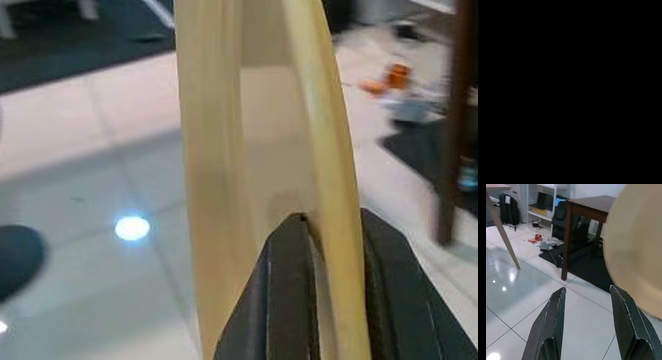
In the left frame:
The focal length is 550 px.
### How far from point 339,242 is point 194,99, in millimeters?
124 mm

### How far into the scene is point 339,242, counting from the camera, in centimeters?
7.6 cm

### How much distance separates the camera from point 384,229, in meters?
0.090 m

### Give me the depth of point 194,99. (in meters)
0.191 m

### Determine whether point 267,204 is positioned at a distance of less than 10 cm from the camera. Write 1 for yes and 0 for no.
0

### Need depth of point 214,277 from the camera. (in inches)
7.7 in

